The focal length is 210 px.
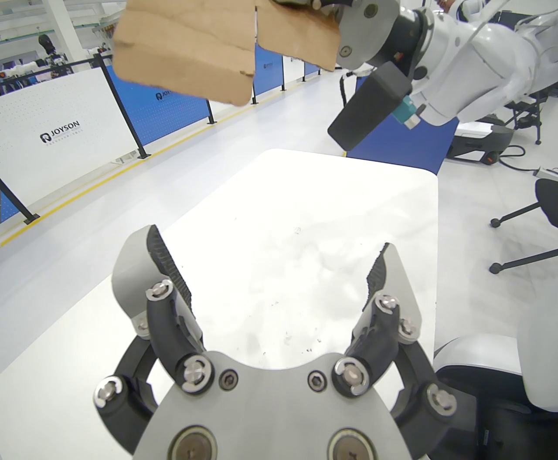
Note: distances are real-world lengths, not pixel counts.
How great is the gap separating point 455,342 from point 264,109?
4420 millimetres

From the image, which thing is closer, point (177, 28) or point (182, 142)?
point (177, 28)

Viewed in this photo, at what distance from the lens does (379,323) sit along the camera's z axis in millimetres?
75

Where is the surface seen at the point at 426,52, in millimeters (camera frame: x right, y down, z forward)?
(148, -175, 182)

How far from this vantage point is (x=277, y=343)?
12.40 inches

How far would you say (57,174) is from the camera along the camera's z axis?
6.782ft

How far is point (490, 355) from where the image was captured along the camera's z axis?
52.1 centimetres

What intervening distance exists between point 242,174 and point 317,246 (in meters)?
0.398

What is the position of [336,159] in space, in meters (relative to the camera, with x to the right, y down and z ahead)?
(0.225, -0.265, 0.721)

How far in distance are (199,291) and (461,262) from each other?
57.42 inches

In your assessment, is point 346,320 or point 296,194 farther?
point 296,194

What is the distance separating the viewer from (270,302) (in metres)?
0.365

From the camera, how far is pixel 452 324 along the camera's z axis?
92.2cm

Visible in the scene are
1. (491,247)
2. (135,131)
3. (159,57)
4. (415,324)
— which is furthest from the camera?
(135,131)

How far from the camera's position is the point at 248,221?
0.529 m

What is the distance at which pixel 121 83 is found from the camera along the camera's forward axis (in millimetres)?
2300

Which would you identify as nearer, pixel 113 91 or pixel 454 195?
pixel 454 195

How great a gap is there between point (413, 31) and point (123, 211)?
2.282 meters

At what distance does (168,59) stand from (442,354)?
912 millimetres

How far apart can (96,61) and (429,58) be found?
10.555ft

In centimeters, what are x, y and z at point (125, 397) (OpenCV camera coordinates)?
(-4.8, 5.3, 6.4)

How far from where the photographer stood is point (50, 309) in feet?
3.921

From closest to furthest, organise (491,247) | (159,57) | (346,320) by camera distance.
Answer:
(159,57), (346,320), (491,247)
